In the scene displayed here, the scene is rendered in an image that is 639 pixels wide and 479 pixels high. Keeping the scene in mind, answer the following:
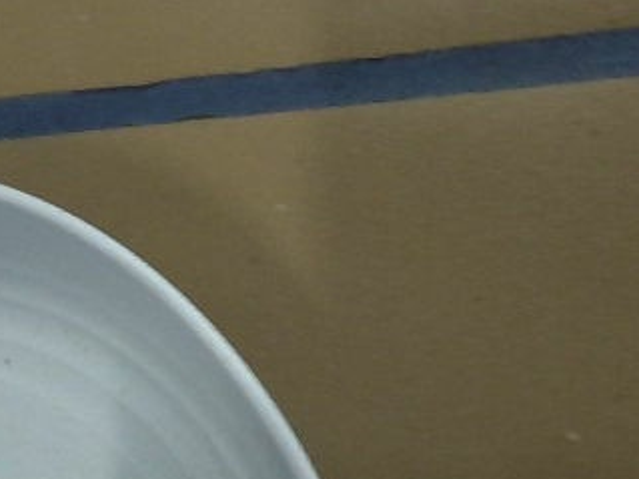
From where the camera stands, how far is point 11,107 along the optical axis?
0.707 ft

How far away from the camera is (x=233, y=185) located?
0.20 m

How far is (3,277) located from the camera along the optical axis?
19.2 centimetres

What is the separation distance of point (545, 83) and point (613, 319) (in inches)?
1.95

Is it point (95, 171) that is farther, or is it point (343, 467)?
point (95, 171)

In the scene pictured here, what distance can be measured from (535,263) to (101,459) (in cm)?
9.8

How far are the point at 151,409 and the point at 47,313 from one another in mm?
30

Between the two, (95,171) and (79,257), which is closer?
(79,257)

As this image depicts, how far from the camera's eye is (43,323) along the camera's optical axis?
0.19 meters

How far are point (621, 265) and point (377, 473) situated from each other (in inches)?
2.50

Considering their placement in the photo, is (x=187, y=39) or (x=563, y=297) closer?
(x=563, y=297)

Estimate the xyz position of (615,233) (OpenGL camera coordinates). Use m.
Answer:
(0.058, 0.001, -0.183)

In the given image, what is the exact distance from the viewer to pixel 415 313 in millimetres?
189

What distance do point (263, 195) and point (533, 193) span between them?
56 millimetres

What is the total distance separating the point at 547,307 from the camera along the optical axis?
184 millimetres

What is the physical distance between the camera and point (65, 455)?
0.629 feet

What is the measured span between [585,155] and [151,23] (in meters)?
0.10

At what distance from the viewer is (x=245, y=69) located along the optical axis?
0.20 meters

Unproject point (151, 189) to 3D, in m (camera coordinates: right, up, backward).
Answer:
(-0.037, 0.011, -0.205)

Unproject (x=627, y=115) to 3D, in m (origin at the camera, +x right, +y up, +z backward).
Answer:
(0.061, 0.024, -0.186)

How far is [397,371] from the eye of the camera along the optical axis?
0.615ft
